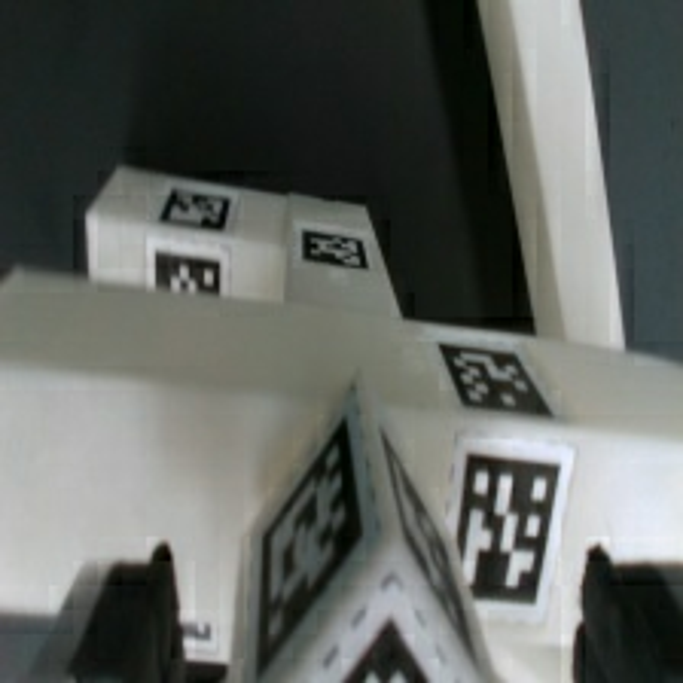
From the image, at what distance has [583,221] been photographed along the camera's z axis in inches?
6.46

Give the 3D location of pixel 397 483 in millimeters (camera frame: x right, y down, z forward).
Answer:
(8, 13, 76)

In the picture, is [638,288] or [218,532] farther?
[638,288]

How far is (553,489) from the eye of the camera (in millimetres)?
103

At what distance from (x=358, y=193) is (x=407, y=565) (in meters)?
0.132

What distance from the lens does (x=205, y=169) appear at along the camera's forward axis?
17.8 centimetres

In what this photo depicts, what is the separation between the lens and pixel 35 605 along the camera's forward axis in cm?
10.0

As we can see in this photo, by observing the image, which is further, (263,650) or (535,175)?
(535,175)

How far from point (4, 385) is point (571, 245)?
0.162 m

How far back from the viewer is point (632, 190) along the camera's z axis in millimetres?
196

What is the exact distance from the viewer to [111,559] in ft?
0.324

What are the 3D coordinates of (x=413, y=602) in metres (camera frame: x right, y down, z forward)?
(0.009, 0.019, 0.063)

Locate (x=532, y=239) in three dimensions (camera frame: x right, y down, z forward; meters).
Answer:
(0.068, -0.020, 0.177)

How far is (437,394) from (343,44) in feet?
0.326

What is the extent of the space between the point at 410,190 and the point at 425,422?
0.325 feet

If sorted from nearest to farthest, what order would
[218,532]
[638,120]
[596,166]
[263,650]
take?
[263,650]
[218,532]
[596,166]
[638,120]

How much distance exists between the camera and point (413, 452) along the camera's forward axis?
0.098 m

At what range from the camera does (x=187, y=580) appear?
10.0 cm

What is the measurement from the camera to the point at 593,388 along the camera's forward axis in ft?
0.378

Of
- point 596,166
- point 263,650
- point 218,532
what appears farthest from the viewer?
point 596,166

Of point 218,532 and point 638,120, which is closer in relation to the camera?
point 218,532

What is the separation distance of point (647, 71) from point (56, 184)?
223mm

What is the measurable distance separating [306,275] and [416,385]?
0.049m
